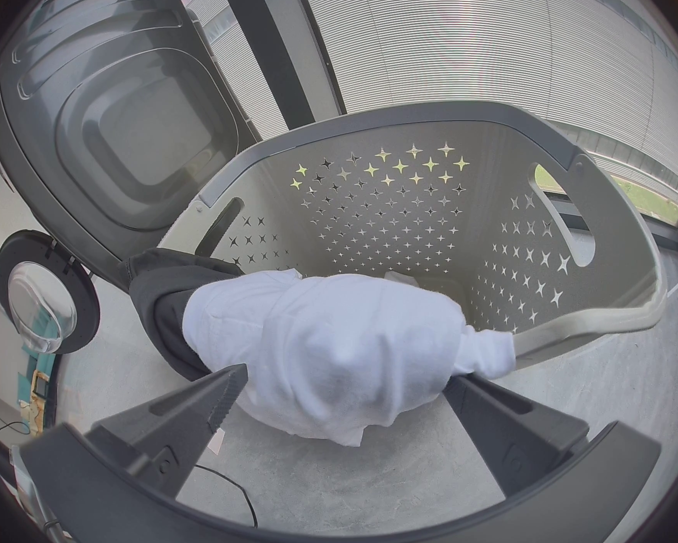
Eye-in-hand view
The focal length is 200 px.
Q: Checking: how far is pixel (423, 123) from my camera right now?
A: 19.3 centimeters
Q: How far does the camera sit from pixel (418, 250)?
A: 35.3 centimeters
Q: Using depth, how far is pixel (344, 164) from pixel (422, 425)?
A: 42.8 centimeters
